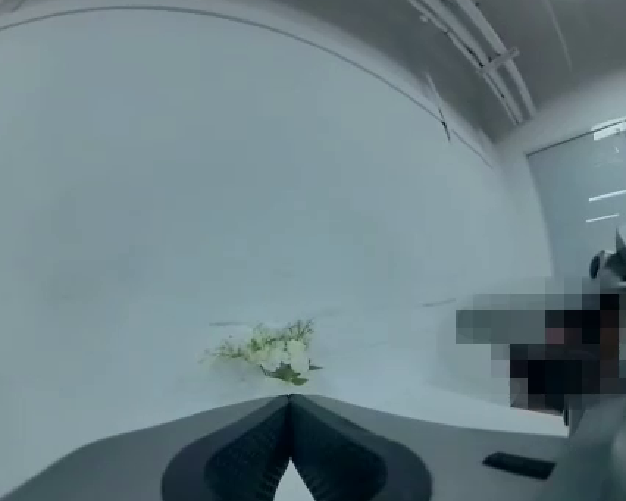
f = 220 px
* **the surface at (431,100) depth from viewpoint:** 1396 millimetres
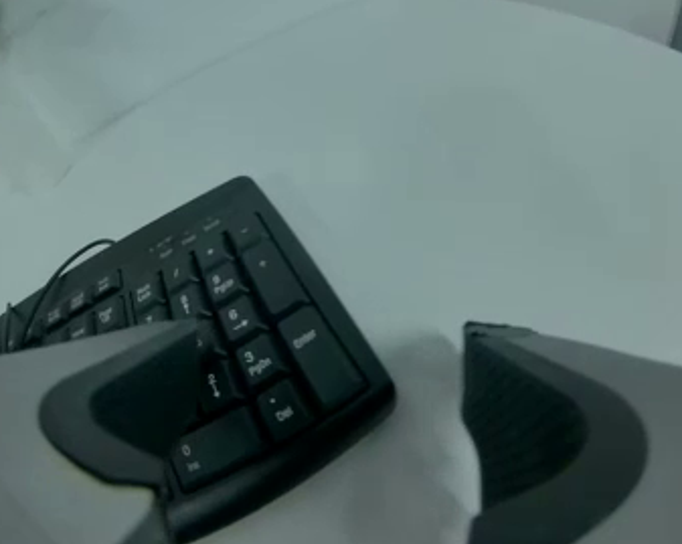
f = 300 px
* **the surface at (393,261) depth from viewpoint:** 146 millimetres
